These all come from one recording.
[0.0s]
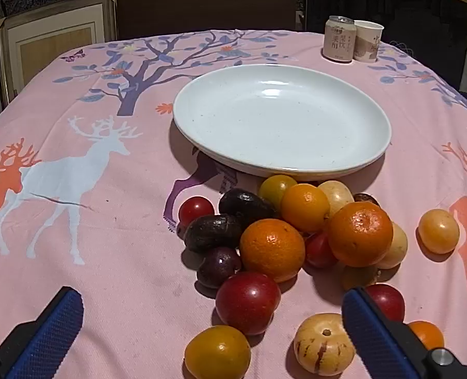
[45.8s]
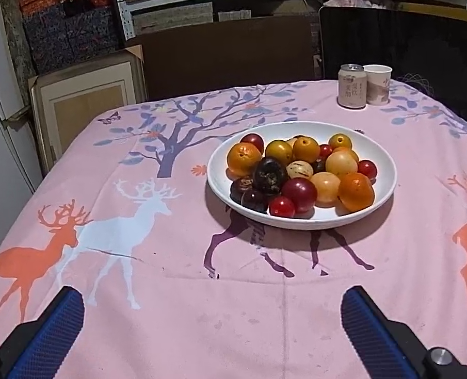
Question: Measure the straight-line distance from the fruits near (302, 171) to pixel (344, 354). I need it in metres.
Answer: 0.222 meters

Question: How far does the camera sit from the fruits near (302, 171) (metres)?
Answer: 0.382 meters

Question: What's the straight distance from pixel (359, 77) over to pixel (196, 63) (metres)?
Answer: 1.001 meters

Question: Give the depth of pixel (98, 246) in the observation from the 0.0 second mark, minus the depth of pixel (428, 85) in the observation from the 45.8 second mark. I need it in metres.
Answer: -1.150 meters

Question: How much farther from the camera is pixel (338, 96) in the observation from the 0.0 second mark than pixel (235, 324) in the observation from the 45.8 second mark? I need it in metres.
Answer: 0.155 meters

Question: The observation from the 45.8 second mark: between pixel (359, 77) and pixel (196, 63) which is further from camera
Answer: pixel (196, 63)

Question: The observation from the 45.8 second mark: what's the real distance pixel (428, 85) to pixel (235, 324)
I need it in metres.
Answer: 1.675 meters

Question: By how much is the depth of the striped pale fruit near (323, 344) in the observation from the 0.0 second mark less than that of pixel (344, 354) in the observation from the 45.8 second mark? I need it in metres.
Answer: 0.065 meters

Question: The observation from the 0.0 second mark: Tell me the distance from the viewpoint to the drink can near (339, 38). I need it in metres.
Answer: 0.559 meters

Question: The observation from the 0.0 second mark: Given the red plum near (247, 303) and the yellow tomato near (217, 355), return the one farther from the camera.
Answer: the red plum

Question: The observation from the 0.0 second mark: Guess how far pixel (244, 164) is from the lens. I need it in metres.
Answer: 0.274 meters

